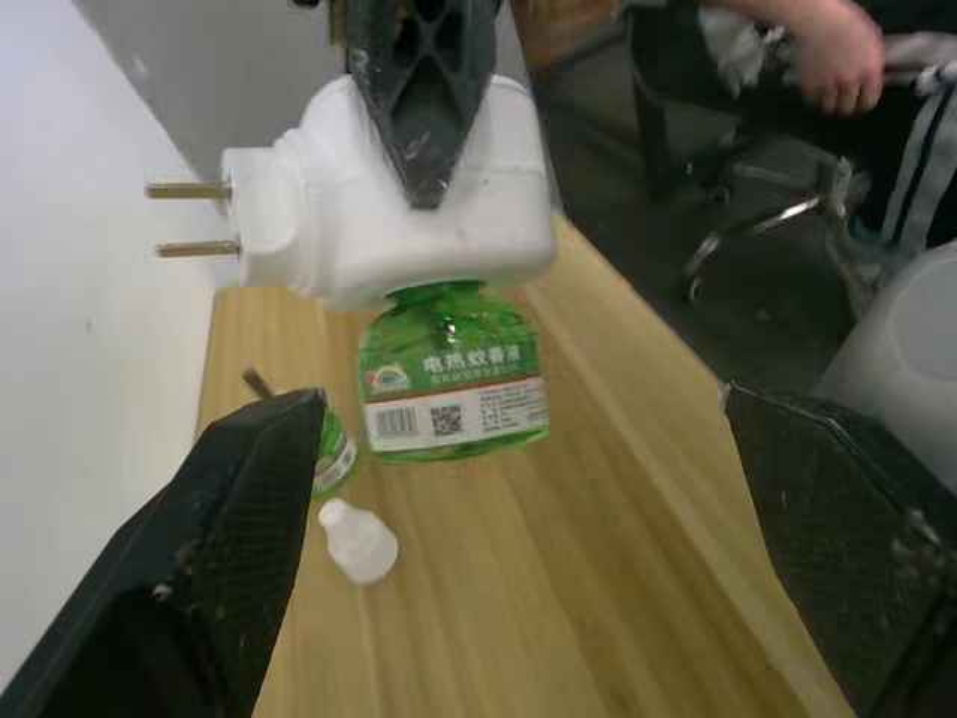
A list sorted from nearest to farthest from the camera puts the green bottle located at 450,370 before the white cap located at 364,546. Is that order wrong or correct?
correct
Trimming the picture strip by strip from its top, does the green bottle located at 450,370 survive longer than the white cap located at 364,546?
no
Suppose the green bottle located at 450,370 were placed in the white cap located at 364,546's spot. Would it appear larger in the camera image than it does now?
no
